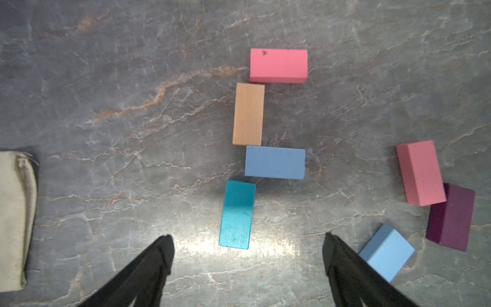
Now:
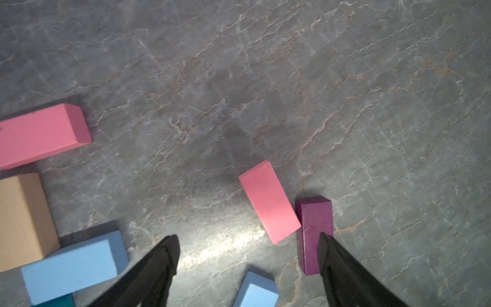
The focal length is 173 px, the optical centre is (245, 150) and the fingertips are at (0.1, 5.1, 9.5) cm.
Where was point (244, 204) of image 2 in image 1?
[393, 169]
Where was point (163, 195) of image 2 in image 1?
[337, 138]
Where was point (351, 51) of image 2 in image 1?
out of view
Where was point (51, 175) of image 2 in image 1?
[270, 95]
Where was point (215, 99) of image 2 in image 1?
[393, 83]
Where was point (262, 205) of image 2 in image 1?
[420, 173]
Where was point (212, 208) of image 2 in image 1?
[369, 162]
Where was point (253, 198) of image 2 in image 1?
[415, 163]
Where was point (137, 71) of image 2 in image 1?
[345, 47]
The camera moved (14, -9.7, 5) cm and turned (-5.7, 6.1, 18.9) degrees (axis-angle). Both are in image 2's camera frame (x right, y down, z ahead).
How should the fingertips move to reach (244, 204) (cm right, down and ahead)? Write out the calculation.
Same point in image 1: (393, 169)
Lens distortion: small
Without the rotation = (393, 169) rotated by (5.7, -6.1, -18.9) degrees = (360, 109)
Parallax in x = 360 − 244 = 116 px
Pixels from centre = 360 − 245 = 115 px
Depth = (focal length × move right − pixels from centre × move ahead) ÷ parallax = (173 × 14 − 115 × 5) ÷ 116 = (2422 − 575) ÷ 116 = 1847 ÷ 116 = 15.9 cm
Right of the camera ≈ -0.1 cm
Down from the camera ≈ 4.7 cm
Offset = (right, down, depth) − fingertips = (-0.1, 4.7, 15.9) − (0.1, 5.1, 9.5) = (-0.2, -0.4, 6.4) cm
Between the fingers? no
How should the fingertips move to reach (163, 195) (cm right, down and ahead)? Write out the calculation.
Same point in image 1: (337, 138)
Lens distortion: small
Without the rotation = (337, 138) rotated by (5.7, -6.1, -18.9) degrees = (305, 96)
Parallax in x = 305 − 163 = 142 px
Pixels from centre = 305 − 245 = 60 px
Depth = (focal length × move right − pixels from centre × move ahead) ÷ parallax = (173 × 14 − 60 × 5) ÷ 142 = (2422 − 300) ÷ 142 = 2122 ÷ 142 = 14.9 cm
Right of the camera ≈ -7.1 cm
Down from the camera ≈ 3.6 cm
Offset = (right, down, depth) − fingertips = (-7.1, 3.6, 14.9) − (0.1, 5.1, 9.5) = (-7.2, -1.5, 5.4) cm
Between the fingers? no
